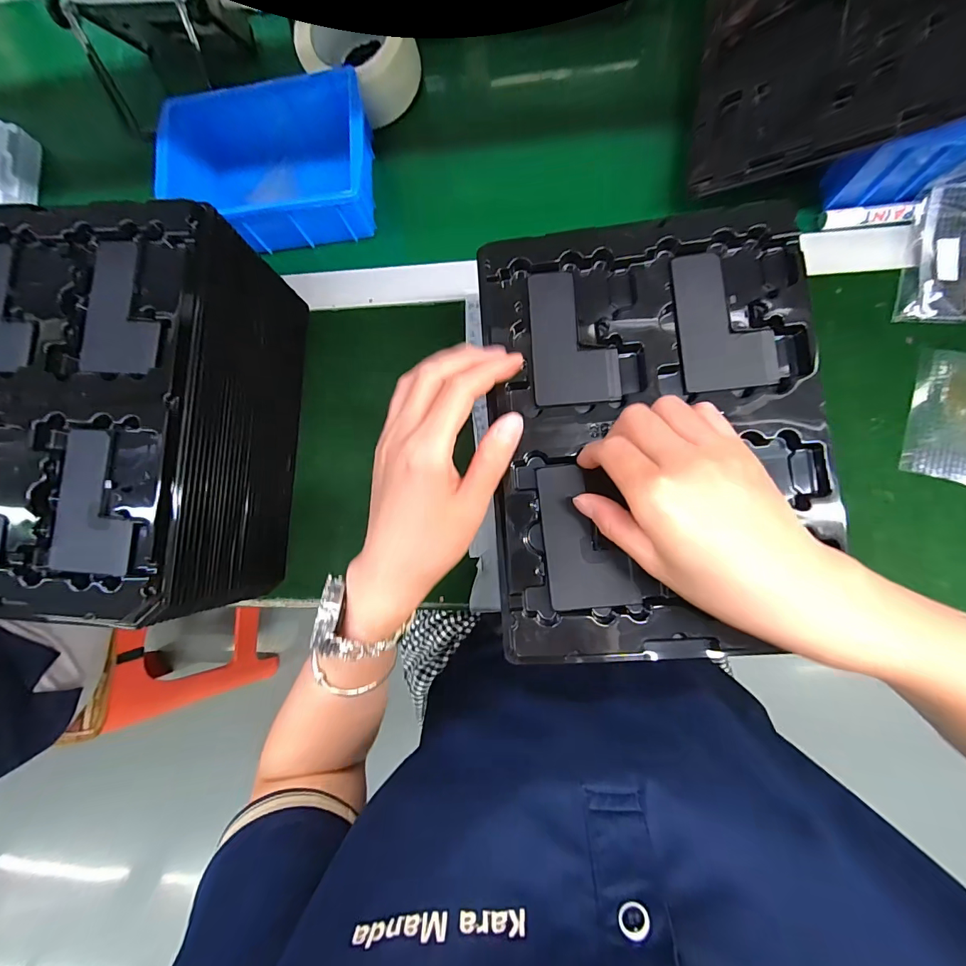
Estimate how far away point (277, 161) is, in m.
0.387
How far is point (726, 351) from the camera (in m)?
0.265
